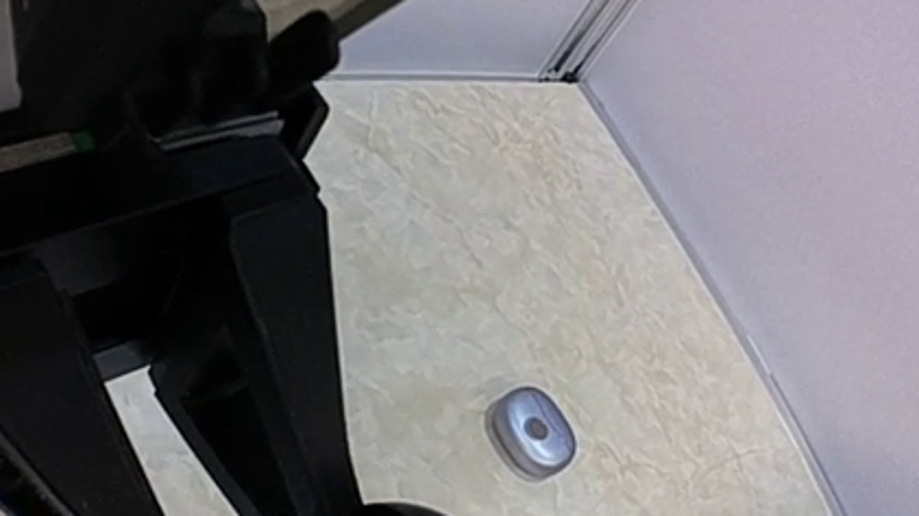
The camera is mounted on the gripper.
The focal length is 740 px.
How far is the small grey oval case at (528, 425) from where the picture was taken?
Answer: 18.5 inches.
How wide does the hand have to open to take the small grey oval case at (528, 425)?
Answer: 1.9 inches.
